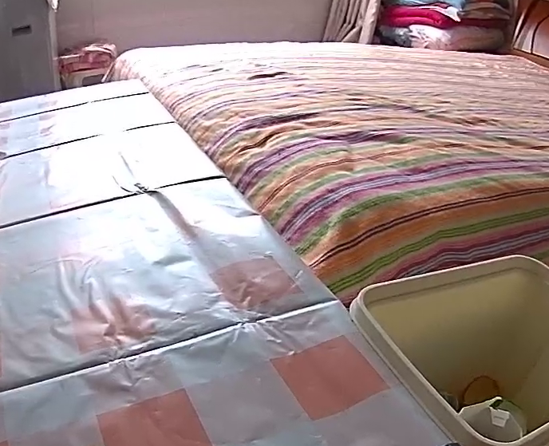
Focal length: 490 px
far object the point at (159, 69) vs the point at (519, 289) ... the point at (159, 69)
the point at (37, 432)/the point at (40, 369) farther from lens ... the point at (40, 369)
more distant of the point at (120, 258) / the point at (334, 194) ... the point at (334, 194)
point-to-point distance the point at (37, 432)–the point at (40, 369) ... 5.3 centimetres
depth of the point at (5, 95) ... 194.3 centimetres
